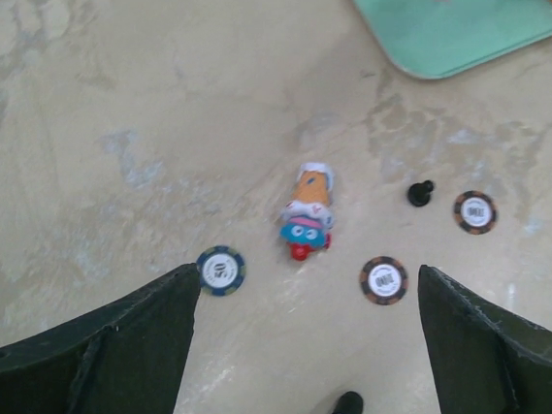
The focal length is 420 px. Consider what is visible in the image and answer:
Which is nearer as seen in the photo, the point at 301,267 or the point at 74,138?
the point at 301,267

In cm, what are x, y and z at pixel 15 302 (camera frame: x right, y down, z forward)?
(-19.3, 7.1, 33.6)

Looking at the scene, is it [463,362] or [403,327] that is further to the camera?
[403,327]

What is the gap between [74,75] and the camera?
38.9cm

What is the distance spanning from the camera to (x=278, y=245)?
345mm

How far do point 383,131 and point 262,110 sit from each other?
112mm

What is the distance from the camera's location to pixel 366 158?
366 mm

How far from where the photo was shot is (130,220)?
1.157 feet

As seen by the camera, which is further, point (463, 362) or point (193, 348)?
point (193, 348)

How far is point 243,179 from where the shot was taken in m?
0.36

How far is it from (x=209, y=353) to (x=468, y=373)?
0.26m

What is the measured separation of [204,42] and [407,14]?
0.20m

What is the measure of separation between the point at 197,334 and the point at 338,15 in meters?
0.32

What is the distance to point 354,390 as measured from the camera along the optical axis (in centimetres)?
31.5

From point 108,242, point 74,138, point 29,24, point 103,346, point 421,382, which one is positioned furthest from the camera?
point 29,24

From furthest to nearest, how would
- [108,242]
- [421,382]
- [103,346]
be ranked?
[108,242]
[421,382]
[103,346]

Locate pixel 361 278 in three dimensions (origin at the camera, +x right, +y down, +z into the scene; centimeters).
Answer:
(7.0, 5.9, 33.6)

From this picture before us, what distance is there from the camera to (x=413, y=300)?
0.33 meters

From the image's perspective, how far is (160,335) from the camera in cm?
11.7

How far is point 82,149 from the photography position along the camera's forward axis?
36.9cm

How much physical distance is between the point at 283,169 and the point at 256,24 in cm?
14.9

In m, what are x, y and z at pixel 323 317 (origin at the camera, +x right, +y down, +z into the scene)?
(0.038, 0.088, 0.329)

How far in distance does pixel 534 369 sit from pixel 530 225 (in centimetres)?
34.0
